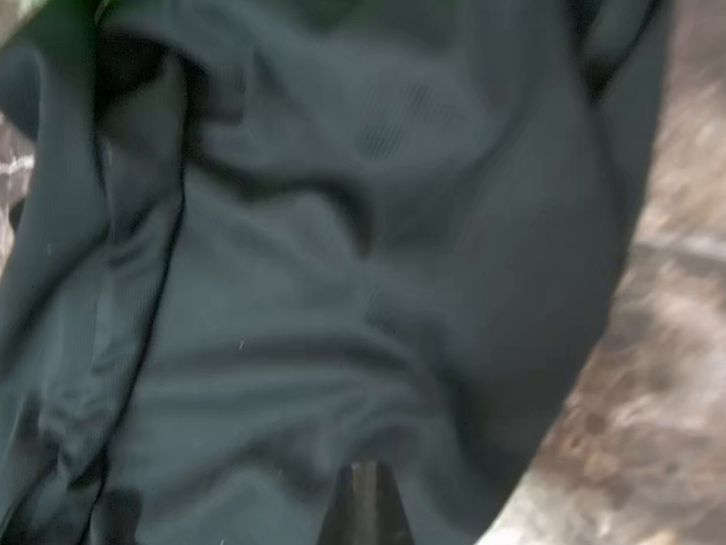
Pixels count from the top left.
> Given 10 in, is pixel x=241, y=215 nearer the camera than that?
yes
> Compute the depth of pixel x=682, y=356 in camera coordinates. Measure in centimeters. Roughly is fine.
about 11 cm
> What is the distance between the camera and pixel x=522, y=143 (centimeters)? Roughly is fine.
about 12 cm
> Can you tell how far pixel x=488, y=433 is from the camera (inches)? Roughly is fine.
about 5 in
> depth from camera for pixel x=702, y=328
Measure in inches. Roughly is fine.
about 4 in
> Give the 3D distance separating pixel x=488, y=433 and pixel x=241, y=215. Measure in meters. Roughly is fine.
about 0.11 m
